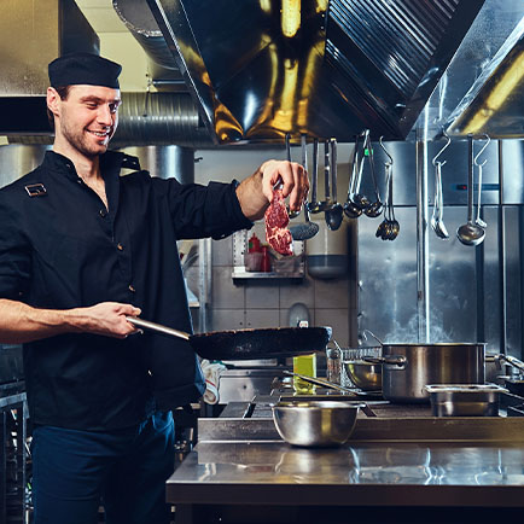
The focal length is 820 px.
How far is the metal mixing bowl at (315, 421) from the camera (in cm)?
175.5
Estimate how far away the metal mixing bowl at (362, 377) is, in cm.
263.1
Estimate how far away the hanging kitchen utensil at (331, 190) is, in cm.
315.6
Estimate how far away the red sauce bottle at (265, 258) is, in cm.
584.0
